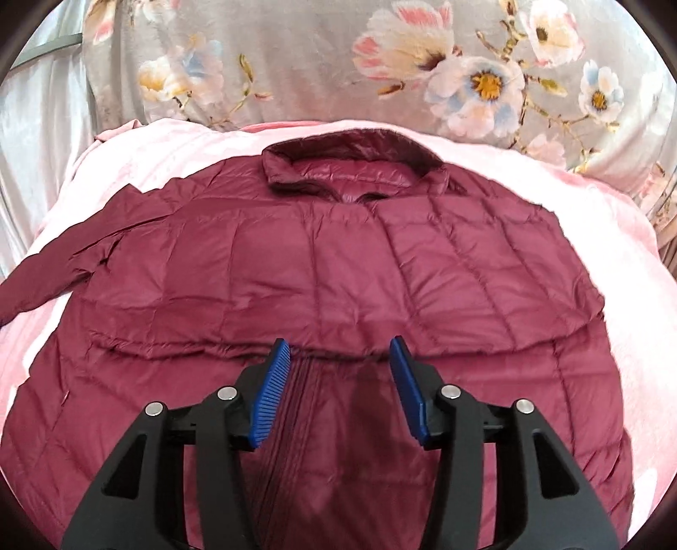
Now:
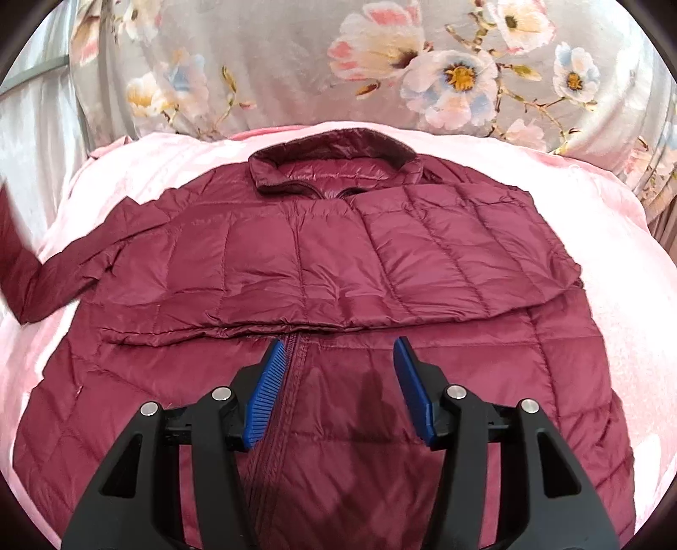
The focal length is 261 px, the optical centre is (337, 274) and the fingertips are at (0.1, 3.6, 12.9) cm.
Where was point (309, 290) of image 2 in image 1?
[325, 309]
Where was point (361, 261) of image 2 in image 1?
[383, 279]
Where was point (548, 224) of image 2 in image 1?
[574, 250]
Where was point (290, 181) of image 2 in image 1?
[306, 180]
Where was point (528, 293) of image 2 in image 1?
[553, 325]
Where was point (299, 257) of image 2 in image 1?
[315, 269]
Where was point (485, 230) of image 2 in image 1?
[512, 252]
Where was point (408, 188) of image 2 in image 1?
[433, 198]
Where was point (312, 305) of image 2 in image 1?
[328, 328]
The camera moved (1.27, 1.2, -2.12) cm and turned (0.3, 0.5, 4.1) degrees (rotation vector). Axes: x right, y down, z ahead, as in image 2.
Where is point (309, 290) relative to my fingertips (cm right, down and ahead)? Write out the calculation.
In image 1: (325, 309)
Lens distortion: small
With the camera's turn undone = (325, 309) rotated by (-0.3, -0.5, -4.1) degrees = (325, 311)
Disparity in y = 311 - 290 = 21 px
Pixels from centre = 311 - 274 = 37 px
Depth = (focal length · move down - pixels from centre · move ahead) / disparity = (261 · 1.2 - 37 · (-2.12)) / 21 = (313.2 - (-78.44)) / 21 = 391.64 / 21 = 18.6 cm
Right of the camera = (x - centre x) · depth / focal length = (309 - 337) · 18.6 / 261 = -2.0 cm
Down from the camera = (y - centre y) · depth / focal length = (290 - 274) · 18.6 / 261 = 1.1 cm
From the fingertips = (right, down, depth) - fingertips = (-2.0, 1.1, 18.6) - (0.1, 3.6, 12.9) = (-2.1, -2.5, 5.7) cm
Between the fingers? no
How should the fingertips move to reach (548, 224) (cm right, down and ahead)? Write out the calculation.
In image 1: (574, 250)
Lens distortion: too large to triangulate
Depth ≈ 20.7 cm
Right of the camera ≈ 22.5 cm
Down from the camera ≈ -5.3 cm
From the fingertips = (right, down, depth) - fingertips = (22.5, -5.3, 20.7) - (0.1, 3.6, 12.9) = (22.4, -8.9, 7.8) cm
Between the fingers? no
